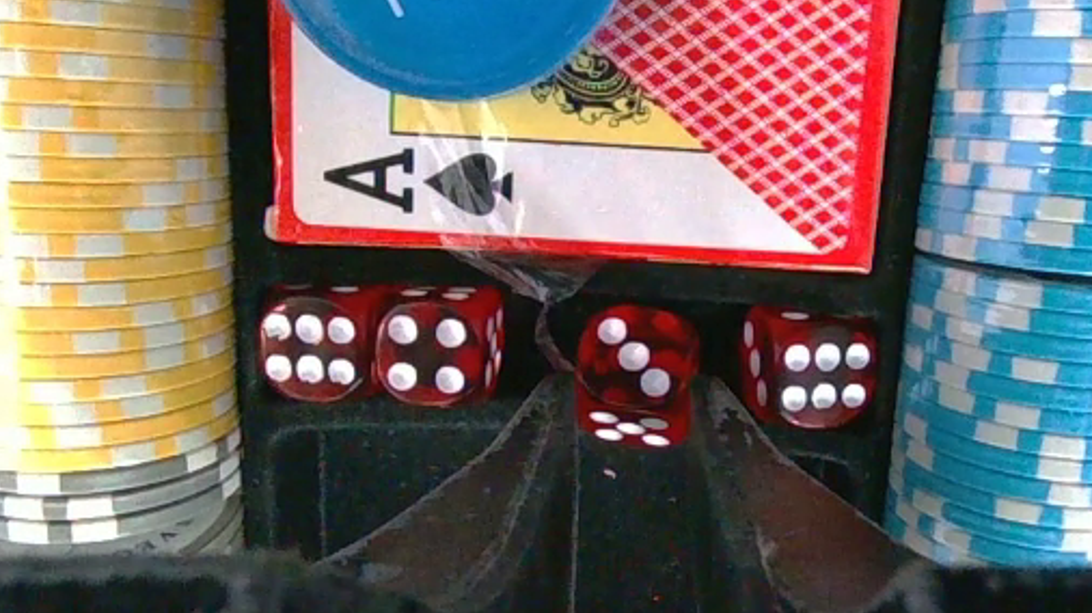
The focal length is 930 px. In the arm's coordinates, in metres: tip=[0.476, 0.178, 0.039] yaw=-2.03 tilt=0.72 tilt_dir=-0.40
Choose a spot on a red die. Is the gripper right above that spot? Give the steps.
Red die: pixel (810, 355)
Where the gripper would land: (634, 399)
Gap right in the picture ≈ 0.028 m
Gap up in the picture ≈ 0.009 m
Picture right, in the arm's axes = (cos(yaw), sin(yaw)) = (cos(-2.03), sin(-2.03)) = (-0.443, -0.896)
Picture up, in the arm's axes = (-sin(yaw), cos(yaw)) = (0.896, -0.443)
Move = gap right × picture right + gap up × picture up = 0.028 × (-0.443, -0.896) + 0.009 × (0.896, -0.443) = (-0.004, -0.029) m
New position = tip + move = (0.476, 0.178) + (-0.004, -0.029) = (0.472, 0.149) m
Length of the move = √((-0.004)² + (-0.029)²) = 0.029 m
Lined up (within 0.02 m)? 0.029 ≥ 0.02, so no
